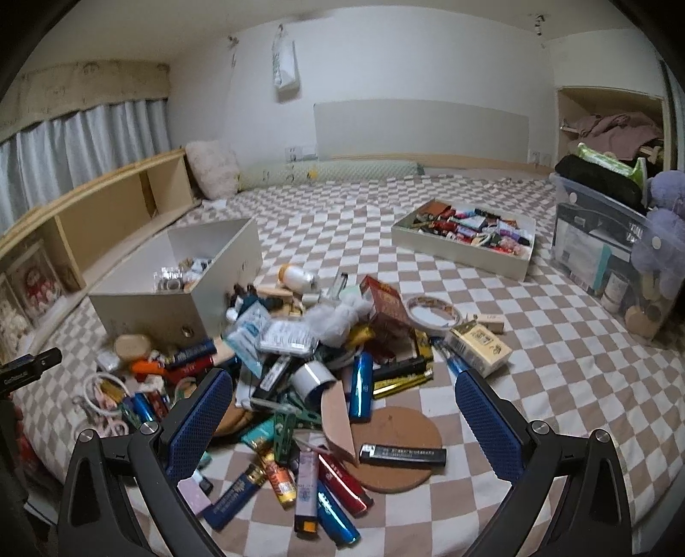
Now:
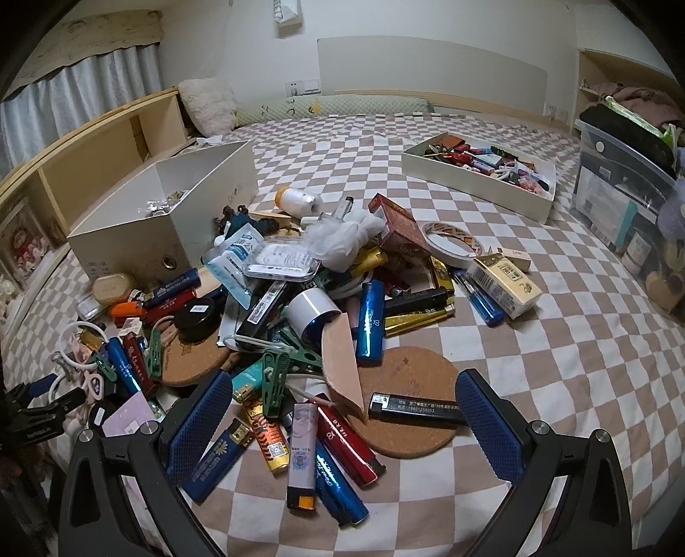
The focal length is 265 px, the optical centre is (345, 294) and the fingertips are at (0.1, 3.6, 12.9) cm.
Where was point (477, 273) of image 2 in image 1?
[452, 341]
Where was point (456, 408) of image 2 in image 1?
[430, 453]
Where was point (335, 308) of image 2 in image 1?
[332, 377]
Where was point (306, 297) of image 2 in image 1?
[308, 369]
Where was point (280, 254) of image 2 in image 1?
[285, 331]
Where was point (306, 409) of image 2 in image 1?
[309, 456]
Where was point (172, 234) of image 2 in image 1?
[191, 308]
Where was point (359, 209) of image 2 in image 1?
[352, 288]
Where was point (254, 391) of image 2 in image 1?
[267, 442]
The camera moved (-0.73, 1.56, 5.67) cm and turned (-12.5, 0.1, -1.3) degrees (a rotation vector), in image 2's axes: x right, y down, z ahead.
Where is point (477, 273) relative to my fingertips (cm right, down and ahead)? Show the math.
Match in image 1: (452, 341)
Lens distortion: too large to triangulate
Depth by eye ≈ 25.3 cm
Right of the camera ≈ 13.9 cm
Down from the camera ≈ -2.2 cm
From the fingertips = (right, down, depth) − fingertips = (13.9, -2.2, 25.3) − (0.1, 3.6, 12.9) = (13.8, -5.8, 12.4) cm
Between the fingers? no
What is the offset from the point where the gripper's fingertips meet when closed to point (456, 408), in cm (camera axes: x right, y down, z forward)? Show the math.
Match in image 1: (430, 453)
Lens distortion: large, but it mostly cancels out here
Corrected for the turn = (430, 453) rotated by (12.5, -0.1, 1.3) degrees = (419, 384)
Parallax in x = 419 − 456 = -37 px
Pixels from centre = 419 − 345 = 74 px
Depth = (focal length × move right − pixels from centre × move ahead) ÷ parallax = (265 × (-0.73) − 74 × 5.67) ÷ (-37) = (-193.45 − 419.58) ÷ (-37) = -613.03 ÷ (-37) = 16.6 cm
Right of the camera ≈ 8.0 cm
Down from the camera ≈ 8.2 cm
From the fingertips = (right, down, depth) − fingertips = (8.0, 8.2, 16.6) − (0.1, 3.6, 12.9) = (7.9, 4.6, 3.7) cm
Between the fingers? no
